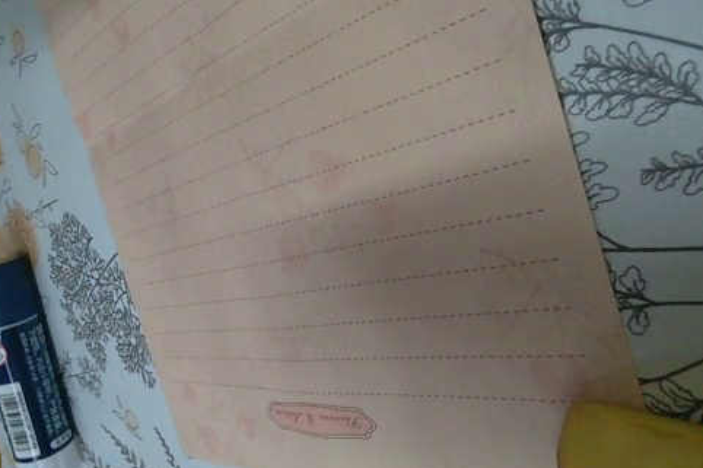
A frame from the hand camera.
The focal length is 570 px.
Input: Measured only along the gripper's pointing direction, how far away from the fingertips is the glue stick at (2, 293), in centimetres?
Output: 12 cm
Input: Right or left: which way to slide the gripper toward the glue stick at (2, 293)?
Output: Left
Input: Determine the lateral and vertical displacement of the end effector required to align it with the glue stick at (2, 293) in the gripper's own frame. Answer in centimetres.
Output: Left by 11 cm and down by 5 cm
